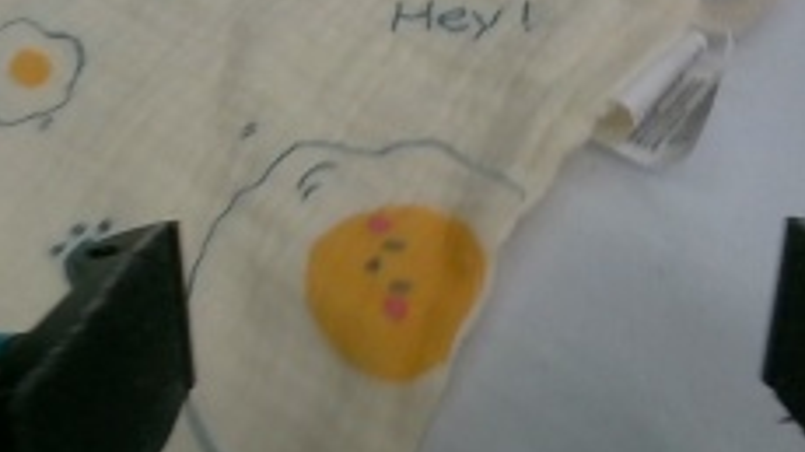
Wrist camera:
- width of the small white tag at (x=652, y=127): 15 millimeters
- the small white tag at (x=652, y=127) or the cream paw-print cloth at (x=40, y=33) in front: the small white tag
